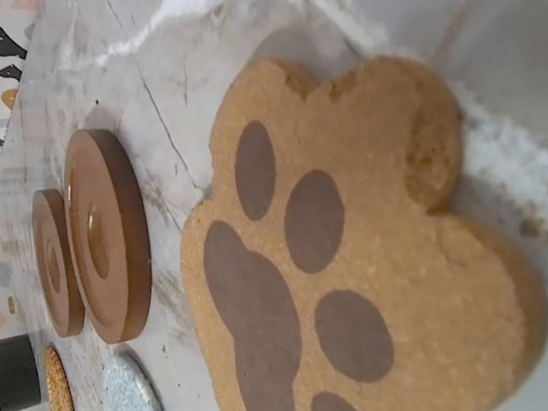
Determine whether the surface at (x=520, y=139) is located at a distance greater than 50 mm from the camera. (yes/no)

yes

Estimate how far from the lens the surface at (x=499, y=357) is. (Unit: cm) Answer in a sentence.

The surface at (x=499, y=357) appears at a camera distance of 8.1 cm.

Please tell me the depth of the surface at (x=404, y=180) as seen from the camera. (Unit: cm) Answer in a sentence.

The surface at (x=404, y=180) sits 9.6 cm from the camera.

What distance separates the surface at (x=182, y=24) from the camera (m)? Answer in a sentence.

From where the picture was taken, the surface at (x=182, y=24) is about 0.173 m away.

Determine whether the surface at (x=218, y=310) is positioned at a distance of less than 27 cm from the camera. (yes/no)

yes

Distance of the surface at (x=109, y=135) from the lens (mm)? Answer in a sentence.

The range from the camera to the surface at (x=109, y=135) is 240 mm.

